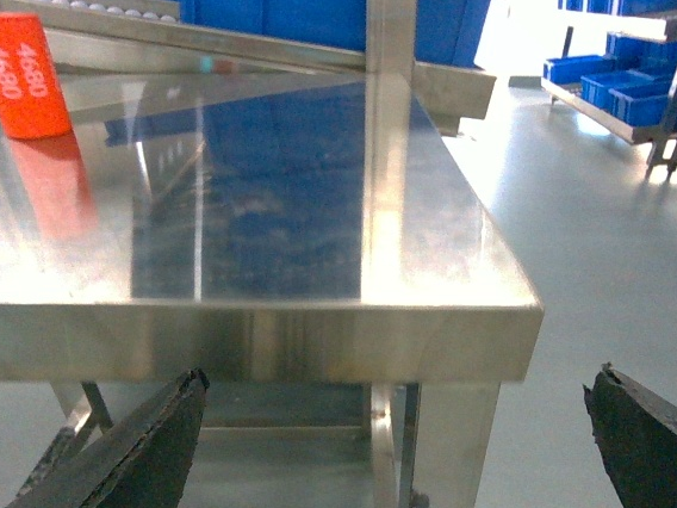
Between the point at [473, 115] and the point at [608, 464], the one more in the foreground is the point at [608, 464].
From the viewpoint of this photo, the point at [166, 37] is 71 cm away.
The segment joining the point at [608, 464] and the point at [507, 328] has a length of 10 cm.
